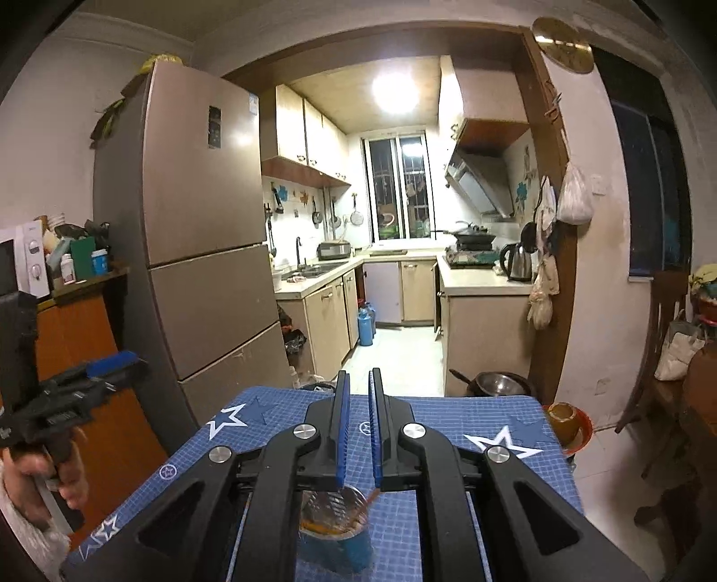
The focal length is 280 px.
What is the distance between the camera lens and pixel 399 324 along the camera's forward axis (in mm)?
3052

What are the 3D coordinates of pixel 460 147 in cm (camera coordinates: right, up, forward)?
(70.9, 108.7, 157.9)

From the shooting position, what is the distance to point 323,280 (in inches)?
74.04

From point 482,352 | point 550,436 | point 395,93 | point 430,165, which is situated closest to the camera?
point 550,436

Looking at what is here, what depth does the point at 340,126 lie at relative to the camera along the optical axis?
8.717 ft

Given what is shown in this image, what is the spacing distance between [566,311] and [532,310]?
0.598 ft

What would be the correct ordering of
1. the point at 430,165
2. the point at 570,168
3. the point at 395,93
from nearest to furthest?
1. the point at 570,168
2. the point at 395,93
3. the point at 430,165

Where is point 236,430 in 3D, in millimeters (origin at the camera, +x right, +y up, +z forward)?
(-276, -287, 545)

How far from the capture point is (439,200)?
3025 millimetres

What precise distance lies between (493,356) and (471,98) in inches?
55.32

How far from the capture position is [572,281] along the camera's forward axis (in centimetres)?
90.9

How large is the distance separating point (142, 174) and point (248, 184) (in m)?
0.473

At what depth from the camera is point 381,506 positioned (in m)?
0.341

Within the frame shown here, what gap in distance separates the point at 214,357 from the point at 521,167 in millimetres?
1872

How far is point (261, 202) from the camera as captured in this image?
3.423 ft

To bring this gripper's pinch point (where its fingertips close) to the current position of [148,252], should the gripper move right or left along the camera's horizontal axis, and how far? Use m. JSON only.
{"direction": "left", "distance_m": 0.569}

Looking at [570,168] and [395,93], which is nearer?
[570,168]

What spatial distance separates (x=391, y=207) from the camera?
3.258m

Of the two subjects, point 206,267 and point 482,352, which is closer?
point 206,267

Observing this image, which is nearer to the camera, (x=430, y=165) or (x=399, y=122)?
(x=399, y=122)

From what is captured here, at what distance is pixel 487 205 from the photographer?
1933 millimetres

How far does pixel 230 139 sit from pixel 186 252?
0.474 metres

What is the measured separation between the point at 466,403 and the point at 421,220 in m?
2.993

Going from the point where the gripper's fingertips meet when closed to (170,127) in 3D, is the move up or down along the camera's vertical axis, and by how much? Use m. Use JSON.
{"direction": "up", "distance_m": 0.579}

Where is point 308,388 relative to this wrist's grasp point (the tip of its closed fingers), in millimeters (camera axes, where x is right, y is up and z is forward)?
(-287, -459, 1447)

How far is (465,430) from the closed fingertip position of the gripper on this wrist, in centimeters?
46.7

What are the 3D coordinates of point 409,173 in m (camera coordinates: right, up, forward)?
(0.648, 1.624, 3.068)
